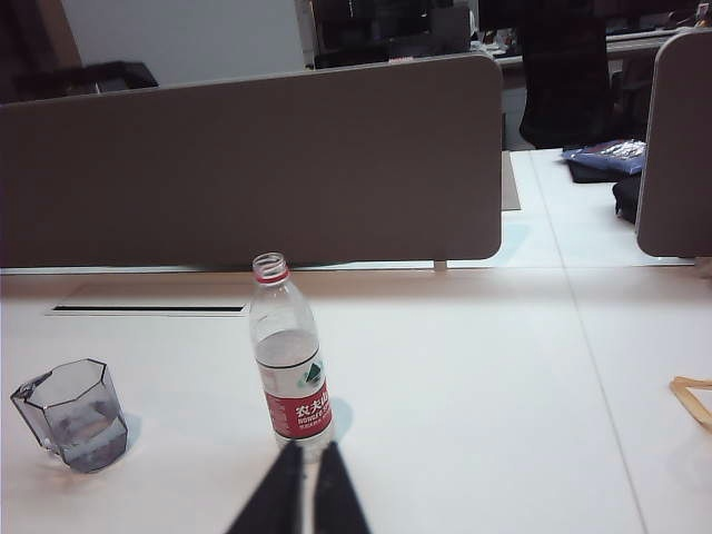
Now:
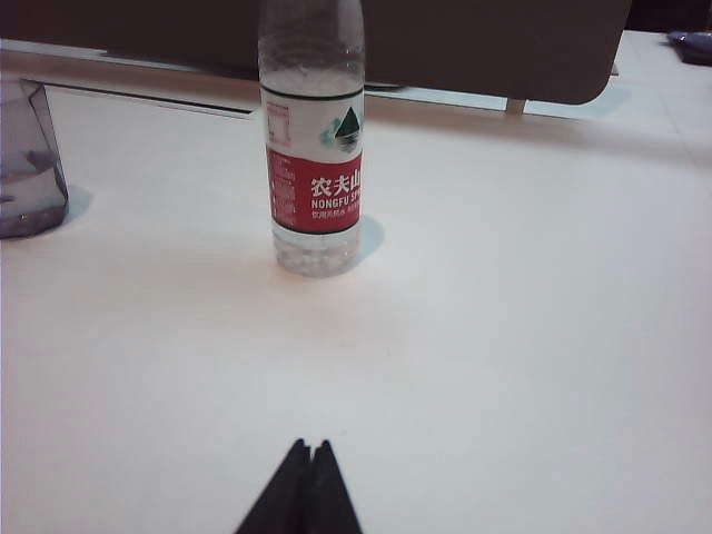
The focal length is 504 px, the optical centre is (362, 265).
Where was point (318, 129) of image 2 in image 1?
[295, 380]
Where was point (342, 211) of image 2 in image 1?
[319, 420]
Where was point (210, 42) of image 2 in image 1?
[201, 251]
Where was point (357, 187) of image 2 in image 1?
[326, 401]
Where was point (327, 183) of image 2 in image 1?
[306, 407]
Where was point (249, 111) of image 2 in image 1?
[241, 308]
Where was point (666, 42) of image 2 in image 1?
[561, 161]
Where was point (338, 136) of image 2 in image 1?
[308, 380]
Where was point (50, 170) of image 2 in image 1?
[116, 418]
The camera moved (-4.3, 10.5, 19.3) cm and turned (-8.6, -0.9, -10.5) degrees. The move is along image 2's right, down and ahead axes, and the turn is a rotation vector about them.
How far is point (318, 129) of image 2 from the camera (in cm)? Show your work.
Same point in image 1: (295, 380)
Lens distortion: small
Corrected for the turn = (295, 380) rotated by (8.6, 0.9, 10.5) degrees = (292, 290)
Parallax in y = 290 - 129 = 161 px
Pixels from centre = 290 - 265 = 25 px
Depth = (focal length * move down - pixels from centre * move ahead) / parallax = (504 * 10.5 - 25 * 19.3) / 161 = (5292 - 482.5) / 161 = 4809.5 / 161 = 29.9 cm
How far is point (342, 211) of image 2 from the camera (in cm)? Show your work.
Same point in image 1: (319, 420)
Lens distortion: small
Corrected for the turn = (319, 420) rotated by (8.6, 0.9, 10.5) degrees = (308, 331)
Parallax in y = 331 - 211 = 120 px
Pixels from centre = 331 - 265 = 66 px
Depth = (focal length * move down - pixels from centre * move ahead) / parallax = (504 * 10.5 - 66 * 19.3) / 120 = (5292 - 1273.8) / 120 = 4018.2 / 120 = 33.5 cm
